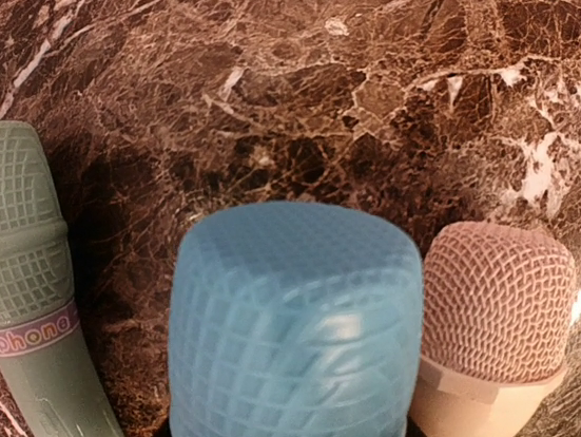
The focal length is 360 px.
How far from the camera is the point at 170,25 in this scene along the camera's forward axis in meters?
0.105

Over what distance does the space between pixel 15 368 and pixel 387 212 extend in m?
0.127

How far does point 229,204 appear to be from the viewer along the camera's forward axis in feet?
0.362

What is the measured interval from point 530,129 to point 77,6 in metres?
0.171

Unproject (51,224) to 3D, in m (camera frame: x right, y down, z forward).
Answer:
(-0.073, 0.002, 0.093)

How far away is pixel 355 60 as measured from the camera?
4.04 inches

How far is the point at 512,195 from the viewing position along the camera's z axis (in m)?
0.104

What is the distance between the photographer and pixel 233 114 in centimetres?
10.7

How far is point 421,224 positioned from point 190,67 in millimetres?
88

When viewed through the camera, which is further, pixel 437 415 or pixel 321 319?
pixel 437 415

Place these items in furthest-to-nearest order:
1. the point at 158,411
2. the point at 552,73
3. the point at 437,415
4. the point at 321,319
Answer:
the point at 158,411
the point at 552,73
the point at 437,415
the point at 321,319

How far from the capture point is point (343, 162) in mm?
106

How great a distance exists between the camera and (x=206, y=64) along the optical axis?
0.347 ft

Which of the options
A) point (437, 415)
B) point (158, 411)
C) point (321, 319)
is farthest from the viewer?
point (158, 411)

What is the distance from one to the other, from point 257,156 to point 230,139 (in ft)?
0.033

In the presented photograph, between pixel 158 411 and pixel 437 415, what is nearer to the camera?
pixel 437 415

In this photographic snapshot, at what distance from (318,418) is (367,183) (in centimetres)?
7.2

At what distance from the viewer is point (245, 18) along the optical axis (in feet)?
0.339

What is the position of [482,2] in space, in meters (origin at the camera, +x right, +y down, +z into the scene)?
(0.067, -0.073, 0.097)

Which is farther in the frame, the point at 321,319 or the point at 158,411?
the point at 158,411

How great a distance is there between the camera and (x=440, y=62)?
10.1 cm

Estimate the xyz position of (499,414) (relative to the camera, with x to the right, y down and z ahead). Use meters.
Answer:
(0.048, 0.045, 0.066)

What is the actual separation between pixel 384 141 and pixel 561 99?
0.071 meters
